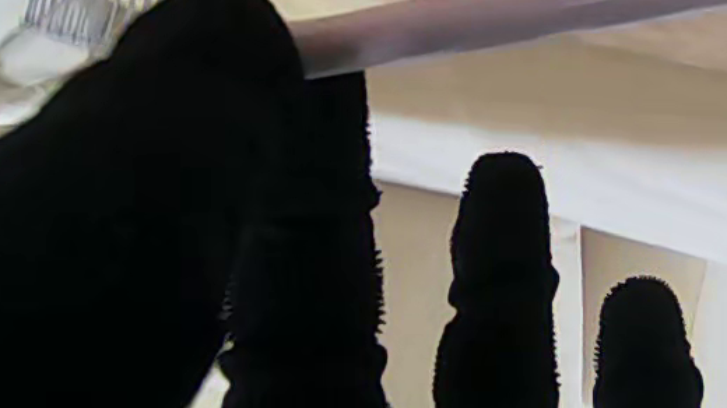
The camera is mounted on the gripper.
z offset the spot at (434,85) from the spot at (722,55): 19.0cm
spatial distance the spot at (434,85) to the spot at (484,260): 50.7cm
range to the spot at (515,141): 58.6cm
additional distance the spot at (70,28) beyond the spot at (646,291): 25.5cm
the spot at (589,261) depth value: 54.9cm
